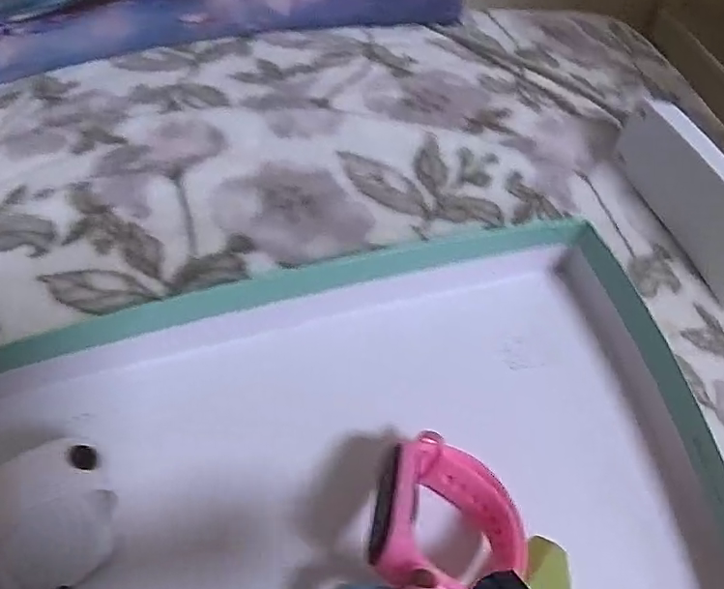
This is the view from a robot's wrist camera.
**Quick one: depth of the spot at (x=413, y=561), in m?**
Roughly 0.152m.

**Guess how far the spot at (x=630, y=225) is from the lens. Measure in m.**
Roughly 0.299m.

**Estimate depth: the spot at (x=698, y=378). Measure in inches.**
Roughly 9.7in.

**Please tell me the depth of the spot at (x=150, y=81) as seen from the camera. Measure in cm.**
Roughly 33.6cm.

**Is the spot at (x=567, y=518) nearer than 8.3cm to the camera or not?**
No.

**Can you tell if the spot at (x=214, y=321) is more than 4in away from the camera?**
Yes.

